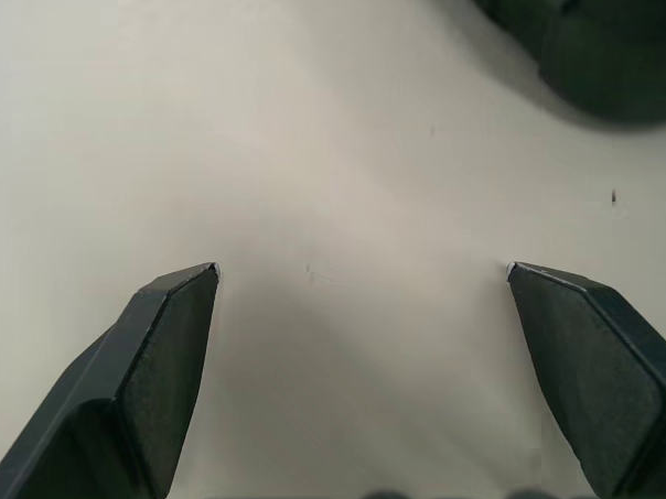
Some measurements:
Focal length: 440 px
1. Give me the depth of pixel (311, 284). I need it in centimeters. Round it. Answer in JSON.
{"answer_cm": 11}
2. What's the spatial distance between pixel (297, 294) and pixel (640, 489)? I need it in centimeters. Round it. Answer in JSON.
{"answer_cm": 7}
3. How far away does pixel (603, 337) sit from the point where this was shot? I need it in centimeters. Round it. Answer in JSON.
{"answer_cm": 7}
